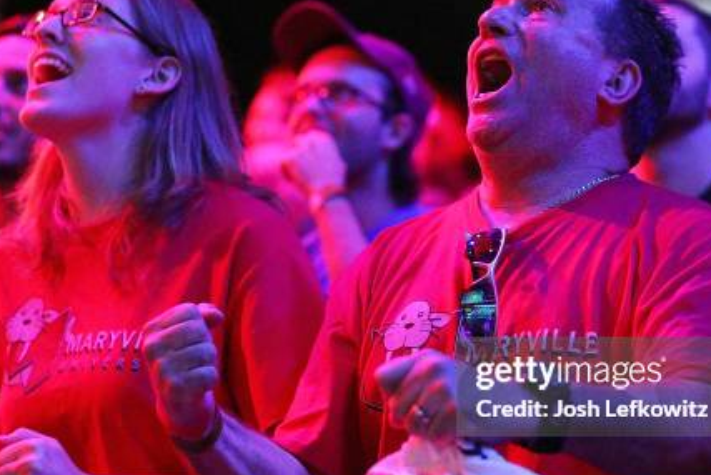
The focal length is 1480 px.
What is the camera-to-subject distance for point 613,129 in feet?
7.07

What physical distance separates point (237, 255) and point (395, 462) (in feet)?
2.56

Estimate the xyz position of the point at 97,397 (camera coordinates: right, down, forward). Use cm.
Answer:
(-40, 25, 231)

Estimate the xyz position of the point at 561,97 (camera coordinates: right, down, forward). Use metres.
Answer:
(0.29, -0.20, 2.10)

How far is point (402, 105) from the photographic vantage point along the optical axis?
3.82 m

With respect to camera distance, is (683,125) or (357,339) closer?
(357,339)

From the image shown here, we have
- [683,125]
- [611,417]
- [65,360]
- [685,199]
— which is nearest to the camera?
[611,417]

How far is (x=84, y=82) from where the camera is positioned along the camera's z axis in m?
2.57

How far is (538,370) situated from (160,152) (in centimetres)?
102

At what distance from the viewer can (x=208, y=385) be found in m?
1.79

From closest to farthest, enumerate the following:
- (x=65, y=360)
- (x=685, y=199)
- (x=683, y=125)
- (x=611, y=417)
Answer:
1. (x=611, y=417)
2. (x=685, y=199)
3. (x=65, y=360)
4. (x=683, y=125)

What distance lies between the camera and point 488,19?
2165mm

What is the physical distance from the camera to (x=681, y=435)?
66.5 inches

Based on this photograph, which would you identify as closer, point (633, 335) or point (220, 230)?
point (633, 335)

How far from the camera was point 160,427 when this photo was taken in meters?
2.29

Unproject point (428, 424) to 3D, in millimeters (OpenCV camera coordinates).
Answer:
(78, 200, 1577)

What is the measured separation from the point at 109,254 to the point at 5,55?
4.00 ft

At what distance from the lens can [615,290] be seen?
1911mm

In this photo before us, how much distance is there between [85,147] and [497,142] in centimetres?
82

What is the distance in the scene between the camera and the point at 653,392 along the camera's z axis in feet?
5.58

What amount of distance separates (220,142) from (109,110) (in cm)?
20

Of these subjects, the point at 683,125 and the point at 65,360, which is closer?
the point at 65,360

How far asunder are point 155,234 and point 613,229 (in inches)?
32.8
